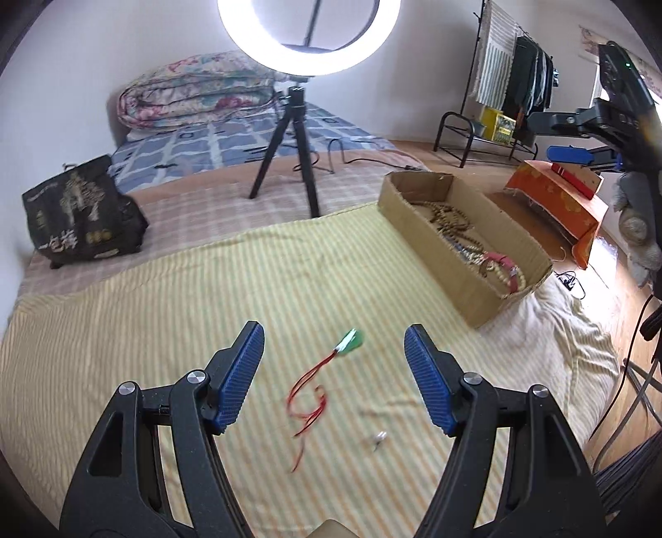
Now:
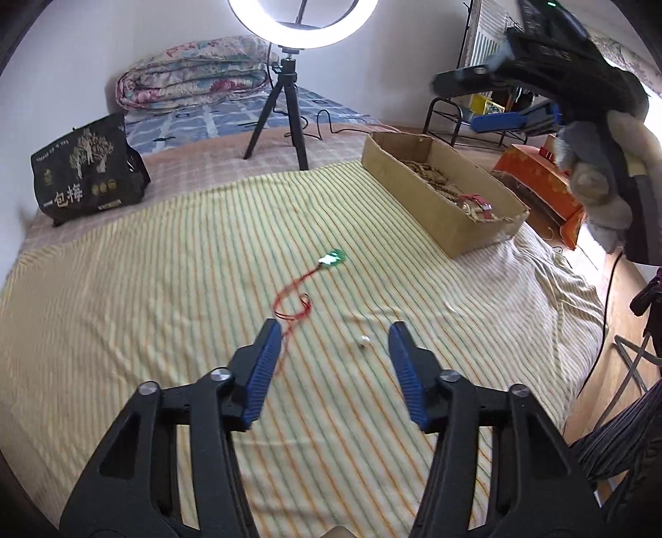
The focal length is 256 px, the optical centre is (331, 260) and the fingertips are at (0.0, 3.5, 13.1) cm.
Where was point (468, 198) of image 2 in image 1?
[495, 260]
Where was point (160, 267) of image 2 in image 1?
[163, 343]
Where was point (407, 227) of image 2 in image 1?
[428, 293]
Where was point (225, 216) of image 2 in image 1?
[229, 280]
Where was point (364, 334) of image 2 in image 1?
[381, 429]
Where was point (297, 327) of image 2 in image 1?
[313, 425]
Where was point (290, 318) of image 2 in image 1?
[306, 416]
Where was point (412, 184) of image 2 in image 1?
[435, 243]
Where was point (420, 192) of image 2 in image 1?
[444, 255]
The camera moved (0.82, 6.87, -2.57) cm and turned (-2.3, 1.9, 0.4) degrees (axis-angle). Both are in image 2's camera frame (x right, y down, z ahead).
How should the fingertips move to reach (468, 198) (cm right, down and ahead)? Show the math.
Match in image 1: (495, 260)
Lens distortion: too large to triangulate
Depth ≈ 29.3 cm
Right of the camera ≈ 17.9 cm
Down from the camera ≈ -8.1 cm
Offset = (right, down, depth) − fingertips = (17.9, -8.1, 29.3) − (0.0, 3.5, 13.1) = (17.9, -11.6, 16.2) cm
Between the fingers? no
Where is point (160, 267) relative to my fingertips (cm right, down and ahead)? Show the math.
Match in image 1: (163, 343)
Lens distortion: too large to triangulate
Depth ≈ 22.6 cm
Right of the camera ≈ -18.1 cm
Down from the camera ≈ 0.8 cm
Offset = (right, down, depth) − fingertips = (-18.1, 0.8, 22.6) − (0.0, 3.5, 13.1) = (-18.1, -2.7, 9.5) cm
Between the fingers? no
